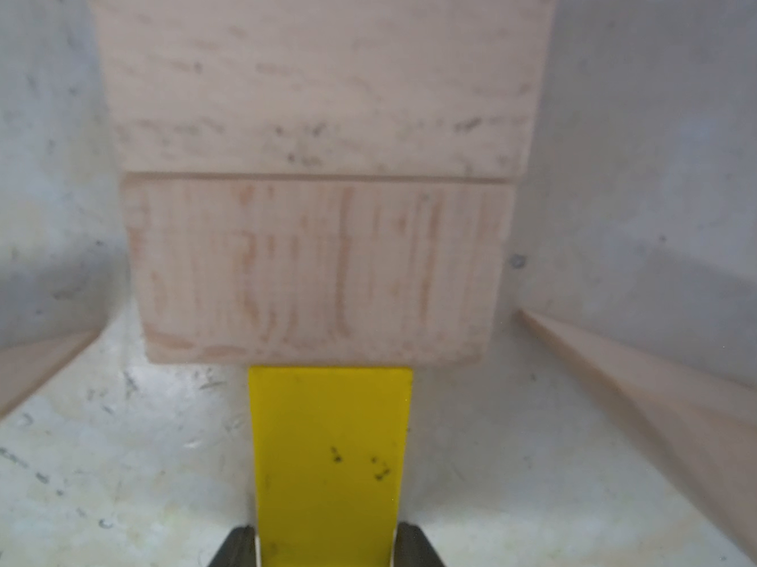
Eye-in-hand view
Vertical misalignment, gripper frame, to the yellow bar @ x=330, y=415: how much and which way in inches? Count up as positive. 1.5
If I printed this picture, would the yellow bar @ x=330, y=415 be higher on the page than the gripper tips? yes
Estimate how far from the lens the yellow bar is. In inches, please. 2.8
